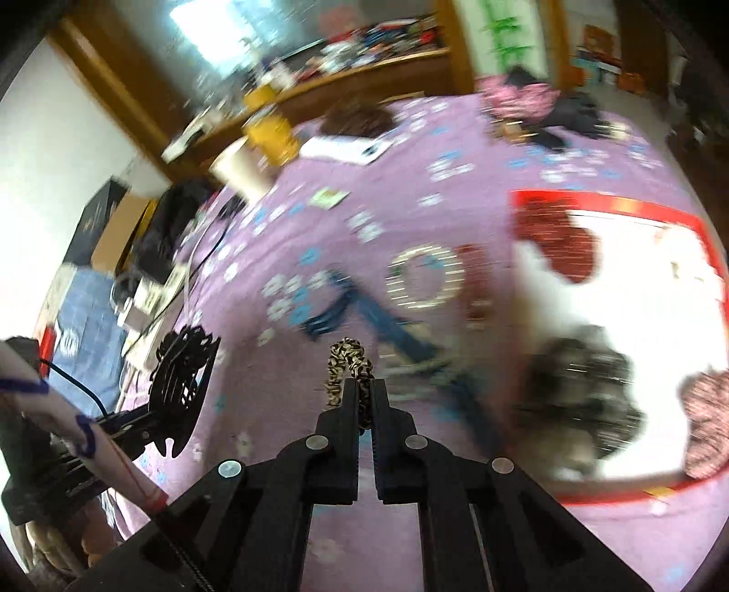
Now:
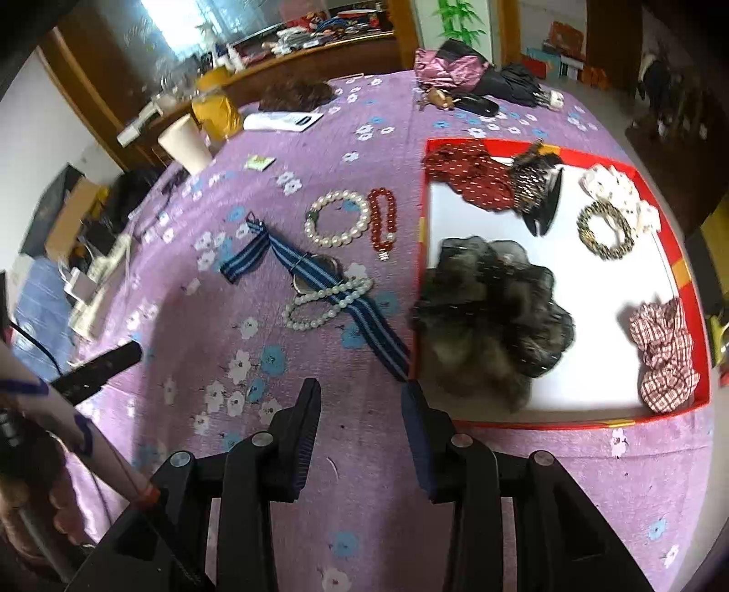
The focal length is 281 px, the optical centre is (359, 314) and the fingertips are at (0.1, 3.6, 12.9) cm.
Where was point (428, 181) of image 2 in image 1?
[517, 238]
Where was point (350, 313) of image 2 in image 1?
[445, 390]
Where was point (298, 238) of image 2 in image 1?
[384, 296]
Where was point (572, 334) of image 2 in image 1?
[640, 424]
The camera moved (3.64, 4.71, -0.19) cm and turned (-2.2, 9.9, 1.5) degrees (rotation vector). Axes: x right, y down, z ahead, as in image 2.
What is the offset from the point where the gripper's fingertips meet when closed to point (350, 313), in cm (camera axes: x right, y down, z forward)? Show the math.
Match in image 1: (445, 390)
Lens distortion: too large to triangulate
Depth ≈ 20.2 cm
Right of the camera = (x - centre x) · depth / focal length = (350 - 359) · 20.2 / 281 = -0.6 cm
Down from the camera = (y - centre y) · depth / focal length = (313 - 314) · 20.2 / 281 = -0.1 cm
From the fingertips = (right, down, depth) - fingertips = (-0.6, -0.1, 20.2) - (0.1, 3.6, 12.9) = (-0.7, -3.7, 7.3) cm
Between the fingers? no
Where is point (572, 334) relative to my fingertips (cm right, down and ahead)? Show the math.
Match in image 1: (640, 424)
Lens distortion: too large to triangulate
Depth ≈ 11.9 cm
Right of the camera ≈ 11.4 cm
Down from the camera ≈ 1.1 cm
From the fingertips = (right, down, depth) - fingertips = (11.4, 1.1, 11.9) - (0.1, 3.6, 12.9) = (11.3, -2.5, -1.0) cm
Between the fingers? no
